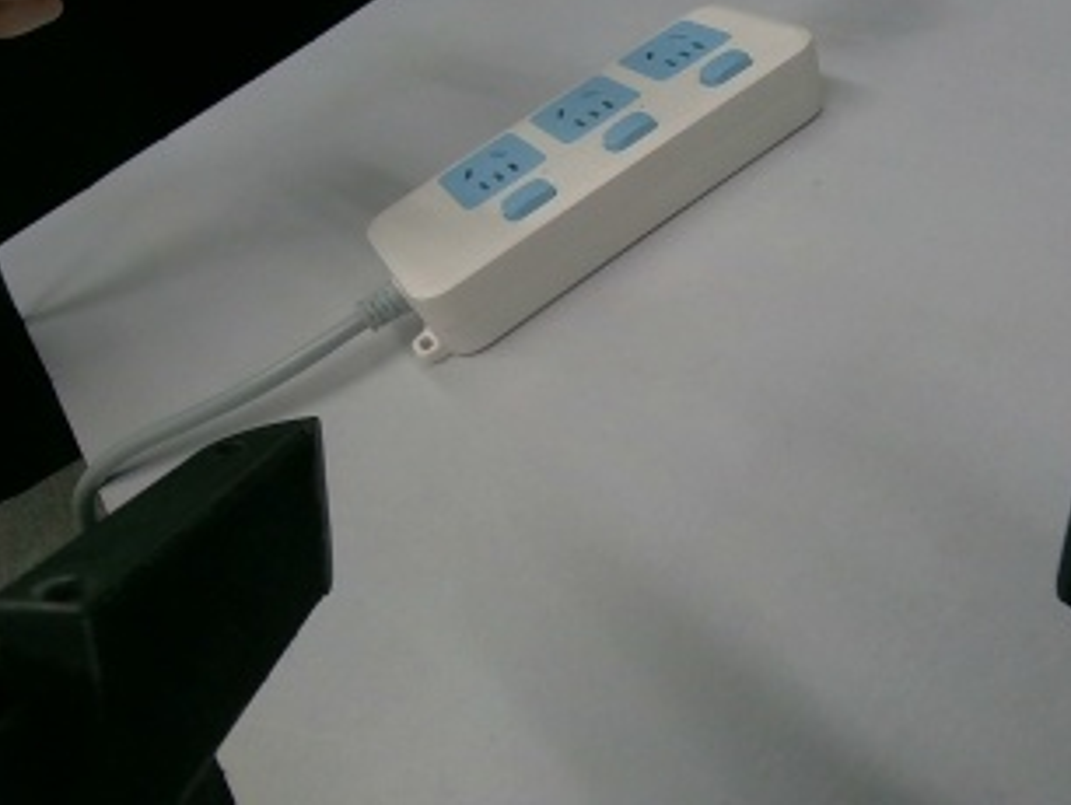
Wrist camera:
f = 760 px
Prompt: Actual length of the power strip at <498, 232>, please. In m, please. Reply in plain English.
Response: At full length, the power strip at <498, 232> measures close to 0.161 m.

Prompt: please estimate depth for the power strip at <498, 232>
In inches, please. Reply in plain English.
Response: In camera coordinates, the power strip at <498, 232> has a depth of 9.7 in.

